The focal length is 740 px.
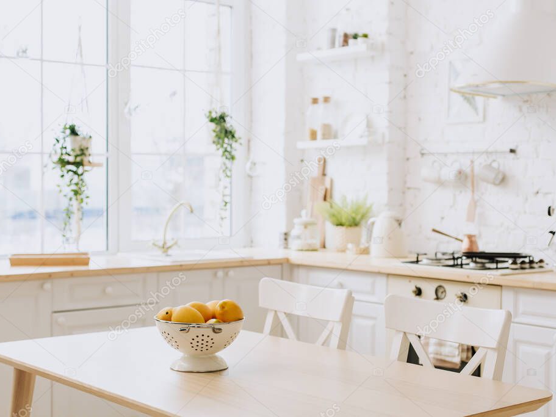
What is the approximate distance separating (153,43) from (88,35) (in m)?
0.39

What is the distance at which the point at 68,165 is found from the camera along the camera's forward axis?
148 inches

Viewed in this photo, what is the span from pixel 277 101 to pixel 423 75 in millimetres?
935

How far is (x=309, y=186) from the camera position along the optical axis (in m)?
4.50

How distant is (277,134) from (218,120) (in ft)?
1.27

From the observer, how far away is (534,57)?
321 cm

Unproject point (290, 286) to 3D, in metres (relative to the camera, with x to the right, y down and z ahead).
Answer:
(0.04, 0.27, 2.59)

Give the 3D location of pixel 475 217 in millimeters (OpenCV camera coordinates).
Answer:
(1011, 47, 3821)

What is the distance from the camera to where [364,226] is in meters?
4.23

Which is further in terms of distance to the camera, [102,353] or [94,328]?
[94,328]

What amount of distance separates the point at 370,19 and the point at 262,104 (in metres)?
0.87

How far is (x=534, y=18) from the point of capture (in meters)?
3.30

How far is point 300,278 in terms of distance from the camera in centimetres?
388

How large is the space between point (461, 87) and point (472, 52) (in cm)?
51

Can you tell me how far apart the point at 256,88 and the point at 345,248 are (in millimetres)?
1222

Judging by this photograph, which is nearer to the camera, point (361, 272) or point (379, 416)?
point (379, 416)

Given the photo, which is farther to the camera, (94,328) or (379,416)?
(94,328)

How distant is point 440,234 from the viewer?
13.1ft

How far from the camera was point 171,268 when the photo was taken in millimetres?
3480

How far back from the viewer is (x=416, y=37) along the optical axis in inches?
161

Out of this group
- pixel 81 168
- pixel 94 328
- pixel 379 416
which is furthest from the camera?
pixel 81 168

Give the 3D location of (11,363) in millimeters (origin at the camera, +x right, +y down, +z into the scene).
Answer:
(-725, 422, 2010)

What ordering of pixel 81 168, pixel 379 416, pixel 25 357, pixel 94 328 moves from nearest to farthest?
pixel 379 416 < pixel 25 357 < pixel 94 328 < pixel 81 168
